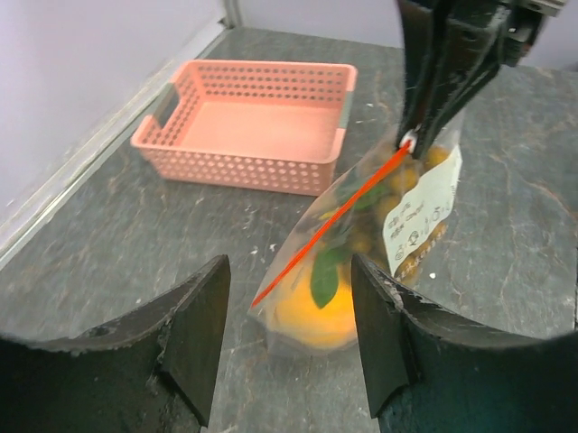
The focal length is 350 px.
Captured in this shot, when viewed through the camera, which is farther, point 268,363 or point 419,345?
point 268,363

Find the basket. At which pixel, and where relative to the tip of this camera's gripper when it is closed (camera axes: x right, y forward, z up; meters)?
[244,167], offset (-0.066, 0.332, 0.085)

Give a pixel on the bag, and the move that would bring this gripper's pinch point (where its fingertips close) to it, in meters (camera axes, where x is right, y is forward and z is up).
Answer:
(336, 280), offset (0.035, 0.128, -0.031)

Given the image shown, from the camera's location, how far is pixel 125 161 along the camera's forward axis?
0.595m

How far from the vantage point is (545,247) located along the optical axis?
42.6cm

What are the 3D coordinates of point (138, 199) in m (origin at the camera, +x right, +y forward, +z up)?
(-0.241, 0.543, 0.025)

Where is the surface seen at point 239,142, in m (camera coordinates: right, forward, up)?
(-0.091, 0.588, 0.123)

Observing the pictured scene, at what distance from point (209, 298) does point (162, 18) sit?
749 millimetres

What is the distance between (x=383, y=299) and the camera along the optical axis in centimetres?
9.5

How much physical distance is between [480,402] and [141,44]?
77.2 cm

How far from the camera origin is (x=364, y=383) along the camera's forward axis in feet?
1.192

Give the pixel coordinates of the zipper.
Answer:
(334, 221)

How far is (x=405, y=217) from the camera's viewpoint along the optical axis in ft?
0.884

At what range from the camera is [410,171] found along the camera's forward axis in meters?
0.265

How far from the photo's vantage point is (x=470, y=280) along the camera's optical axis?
0.413 m

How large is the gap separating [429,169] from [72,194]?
1.793 ft

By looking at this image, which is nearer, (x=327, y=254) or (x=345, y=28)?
(x=327, y=254)

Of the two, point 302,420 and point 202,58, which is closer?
point 302,420

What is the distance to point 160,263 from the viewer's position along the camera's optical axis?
0.473 metres

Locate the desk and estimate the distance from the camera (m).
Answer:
[135, 262], 0.479 m

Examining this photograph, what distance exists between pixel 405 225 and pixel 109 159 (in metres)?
0.532
